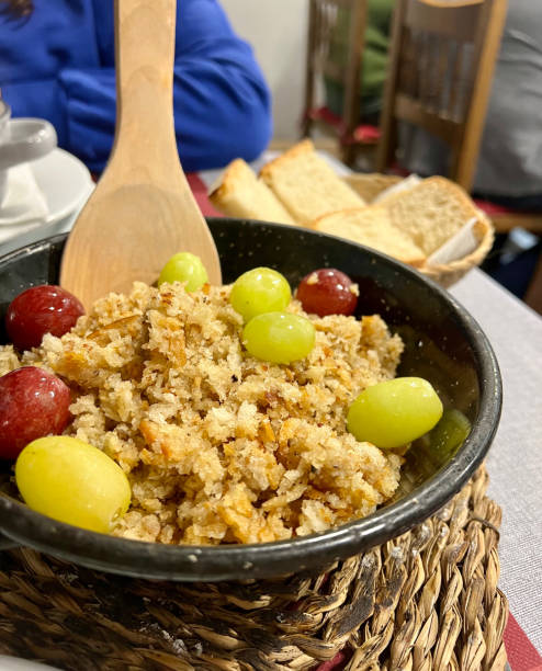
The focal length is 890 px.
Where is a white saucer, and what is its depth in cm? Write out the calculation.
Position in the image: (61, 183)
Edge pixels: (57, 149), (66, 216)
Apparent size = sqrt((66 - 57)^2 + (216 - 149)^2) = 68 px
True size ≈ 5.8 cm
Depth = focal length * true size / apparent size = 890 * 5.8 / 68 = 75.9 cm
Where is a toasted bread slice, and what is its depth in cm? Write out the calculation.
Position in the image: (371, 232)
Edge pixels: (324, 215), (425, 256)
Apparent size = sqrt((425 - 324)^2 + (256 - 215)^2) = 109 px
True size ≈ 10.7 cm
Depth = focal length * true size / apparent size = 890 * 10.7 / 109 = 87.4 cm
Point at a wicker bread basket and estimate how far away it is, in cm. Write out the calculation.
Position in the image: (436, 270)
Edge pixels: (351, 174), (478, 264)
Apparent size = sqrt((478 - 351)^2 + (264 - 174)^2) = 156 px
True size ≈ 14.5 cm
Depth = focal length * true size / apparent size = 890 * 14.5 / 156 = 82.7 cm
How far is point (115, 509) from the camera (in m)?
0.50
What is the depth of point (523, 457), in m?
0.66
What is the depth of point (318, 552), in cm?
46.6
